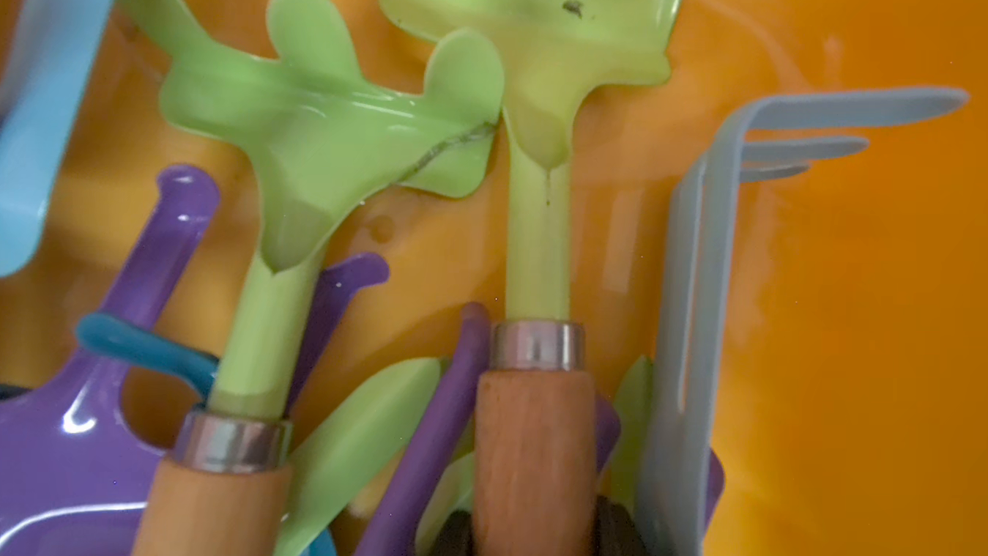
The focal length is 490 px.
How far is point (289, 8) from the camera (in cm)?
8.9
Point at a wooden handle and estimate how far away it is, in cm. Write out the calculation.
Location: (532, 506)
Endpoints: (473, 532), (592, 533)
Apparent span = √((592 - 473)² + (533 - 532)²) = 119 px
Physical span ≈ 2.0 cm
Distance from the camera = focal length × physical span / apparent span = 490 × 2.0 / 119 = 8.2 cm
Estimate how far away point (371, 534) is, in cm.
9.6
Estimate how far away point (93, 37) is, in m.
0.079
